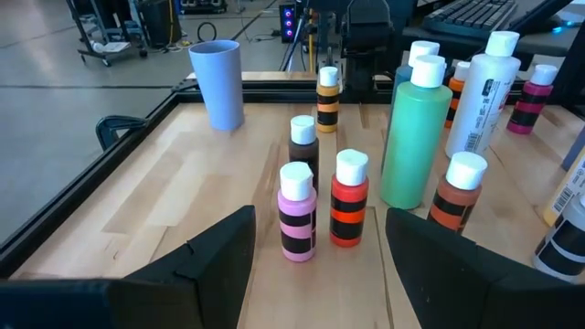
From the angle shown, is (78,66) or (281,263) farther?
(78,66)

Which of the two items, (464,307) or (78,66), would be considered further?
(78,66)

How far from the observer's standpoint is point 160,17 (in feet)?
12.223

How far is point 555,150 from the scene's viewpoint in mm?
422

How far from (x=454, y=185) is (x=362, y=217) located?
3.33 inches

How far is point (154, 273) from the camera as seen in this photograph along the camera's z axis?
61mm

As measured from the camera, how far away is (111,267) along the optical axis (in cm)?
28.9

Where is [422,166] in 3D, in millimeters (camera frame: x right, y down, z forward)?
(131, 0, 302)

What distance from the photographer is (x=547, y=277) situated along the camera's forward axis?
61 millimetres

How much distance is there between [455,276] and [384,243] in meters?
0.246

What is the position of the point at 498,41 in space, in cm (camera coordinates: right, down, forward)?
(22.4, -13.9, 32.3)

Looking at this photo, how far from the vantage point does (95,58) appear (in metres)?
3.613

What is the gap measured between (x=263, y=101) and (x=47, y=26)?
5889mm

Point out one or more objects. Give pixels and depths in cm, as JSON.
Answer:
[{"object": "lavender cup", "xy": [217, 84], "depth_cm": 45.4}]

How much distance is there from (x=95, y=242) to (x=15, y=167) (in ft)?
7.276

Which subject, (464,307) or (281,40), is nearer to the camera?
(464,307)

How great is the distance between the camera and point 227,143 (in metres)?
0.469

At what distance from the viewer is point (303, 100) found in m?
0.576
